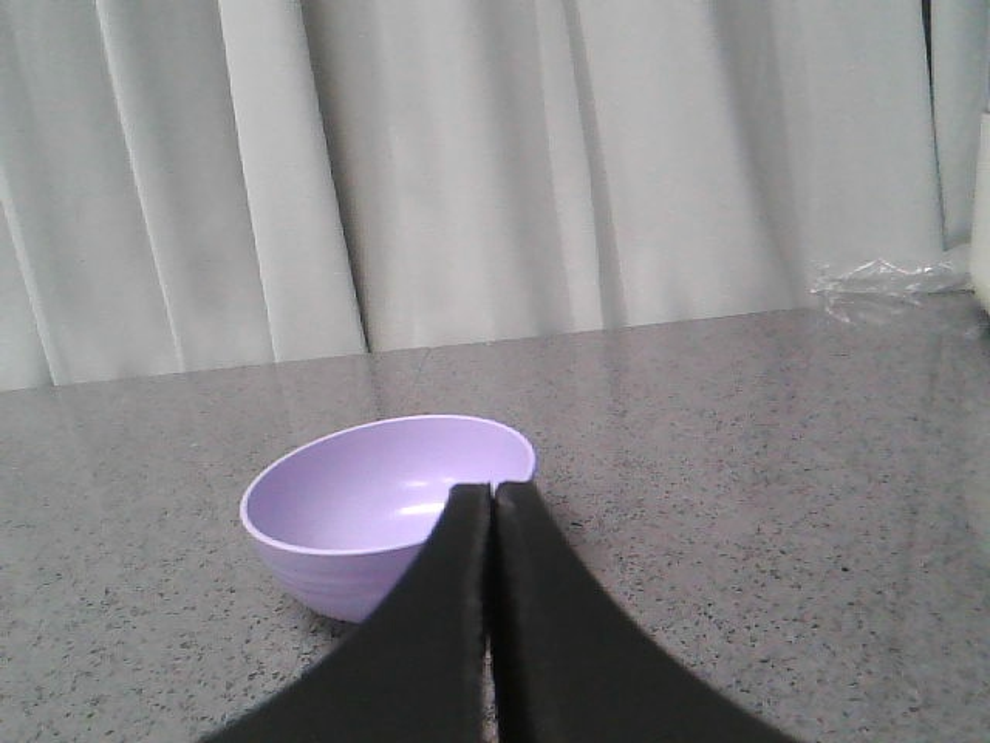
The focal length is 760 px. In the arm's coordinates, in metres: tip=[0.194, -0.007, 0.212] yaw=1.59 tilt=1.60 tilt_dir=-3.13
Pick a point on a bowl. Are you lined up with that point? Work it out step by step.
Bowl: pixel (337, 517)
Going straight down, the gripper lands: below the image
Gap right in the image ≈ -0.086 m
Gap up in the image ≈ 0.236 m
Image right, in the arm's axes = (cos(yaw), sin(yaw)) = (cos(1.59), sin(1.59)) = (-0.019, 1.000)
Image up, in the arm's axes = (-sin(yaw), cos(yaw)) = (-1.000, -0.019)
Move = gap right * image right + gap up * image up = -0.086 * (-0.019, 1.000) + 0.236 * (-1.000, -0.019) = (-0.234, -0.090) m
New position = tip + move = (0.194, -0.007) + (-0.234, -0.090) = (-0.040, -0.097) m
Length of the move = sqrt((-0.234)^2 + (-0.090)^2) = 0.251 m
Lined up (within 0.02 m)? 0.251 >= 0.02, so no
